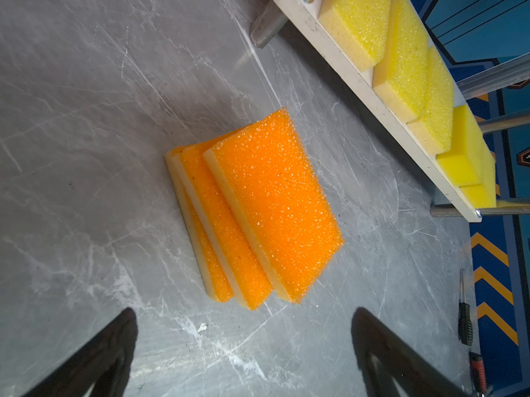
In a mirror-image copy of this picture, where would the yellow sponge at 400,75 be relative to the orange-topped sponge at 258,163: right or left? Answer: left
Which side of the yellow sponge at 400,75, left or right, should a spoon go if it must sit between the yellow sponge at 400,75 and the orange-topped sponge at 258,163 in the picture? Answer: left
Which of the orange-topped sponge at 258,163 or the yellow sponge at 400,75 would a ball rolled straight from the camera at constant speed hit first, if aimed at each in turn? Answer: the orange-topped sponge
